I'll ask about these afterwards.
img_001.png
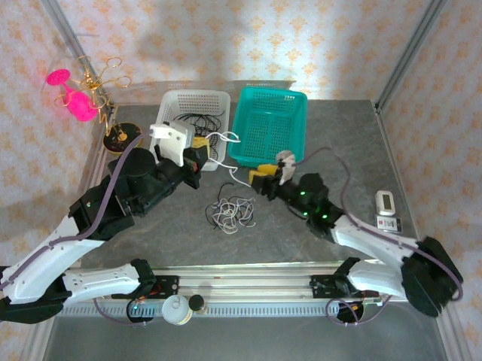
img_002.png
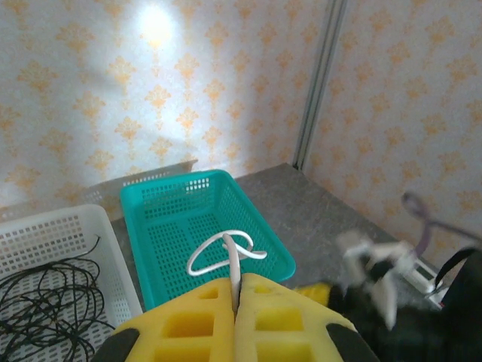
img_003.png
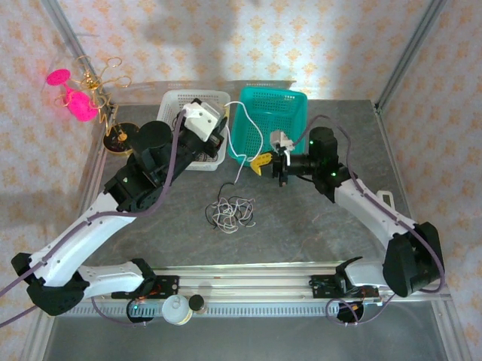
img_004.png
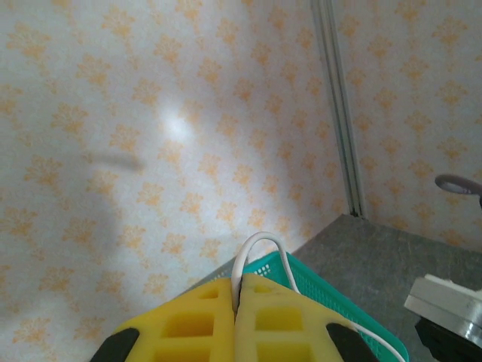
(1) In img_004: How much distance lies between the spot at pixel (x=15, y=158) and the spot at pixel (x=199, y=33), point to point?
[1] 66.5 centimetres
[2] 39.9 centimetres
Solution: 2
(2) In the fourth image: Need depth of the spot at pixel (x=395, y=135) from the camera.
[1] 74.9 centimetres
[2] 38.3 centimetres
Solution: 1
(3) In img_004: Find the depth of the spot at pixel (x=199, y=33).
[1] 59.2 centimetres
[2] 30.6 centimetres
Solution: 1
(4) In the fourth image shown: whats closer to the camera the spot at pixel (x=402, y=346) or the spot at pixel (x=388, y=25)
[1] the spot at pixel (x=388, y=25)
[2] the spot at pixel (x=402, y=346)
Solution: 2
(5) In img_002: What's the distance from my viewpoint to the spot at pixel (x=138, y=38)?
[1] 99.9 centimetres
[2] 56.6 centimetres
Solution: 2
